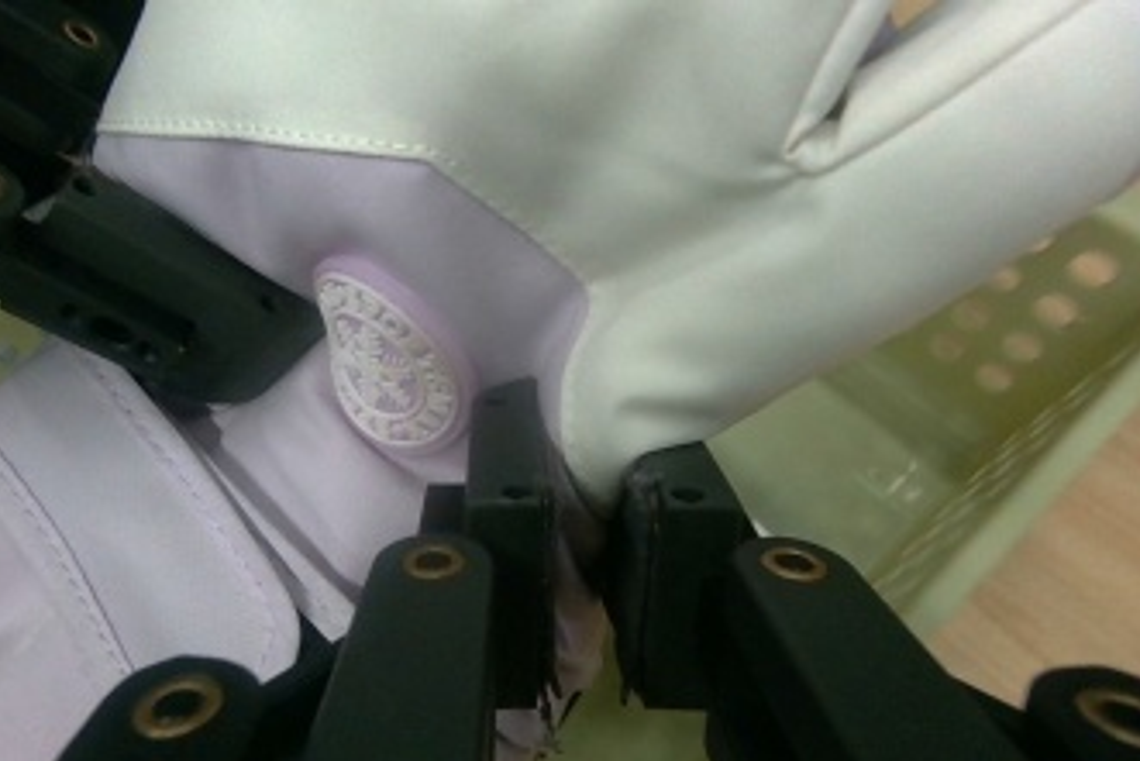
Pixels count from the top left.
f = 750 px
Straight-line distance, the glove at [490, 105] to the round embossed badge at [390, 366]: 34 millimeters.
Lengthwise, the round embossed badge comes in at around 28 millimeters.
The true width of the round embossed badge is 17 millimeters.
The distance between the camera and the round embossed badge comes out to 95 millimeters.
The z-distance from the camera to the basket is 201 millimeters.
